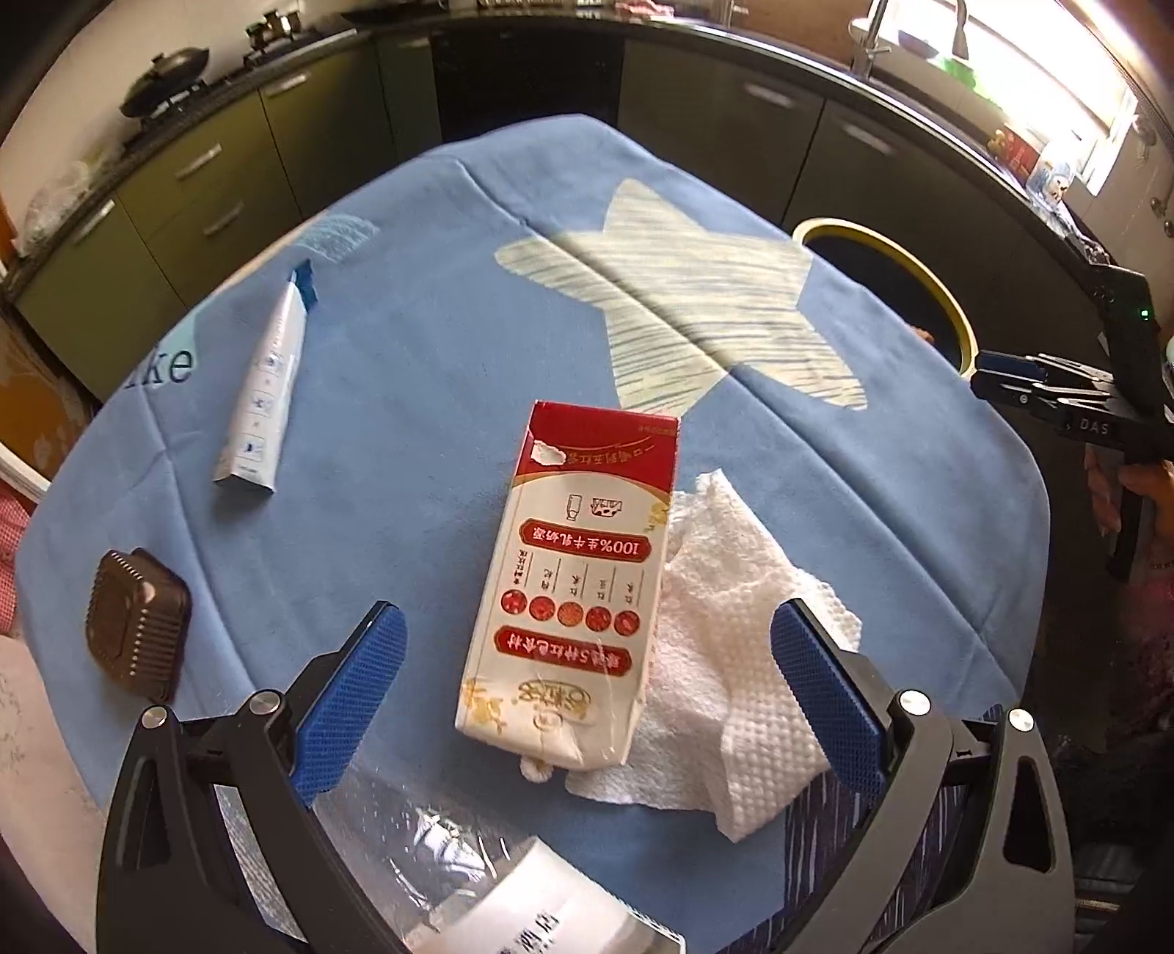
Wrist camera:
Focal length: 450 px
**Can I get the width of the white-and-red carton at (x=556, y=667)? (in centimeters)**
It's about 5.1 centimeters across.

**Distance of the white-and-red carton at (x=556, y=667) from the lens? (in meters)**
It's 0.123 meters away.

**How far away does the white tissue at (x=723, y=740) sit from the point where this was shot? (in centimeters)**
Approximately 12.5 centimeters.

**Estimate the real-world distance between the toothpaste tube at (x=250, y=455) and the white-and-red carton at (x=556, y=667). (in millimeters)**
163 millimeters or so.

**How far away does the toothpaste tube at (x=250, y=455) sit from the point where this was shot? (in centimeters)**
It's 16.5 centimeters away.

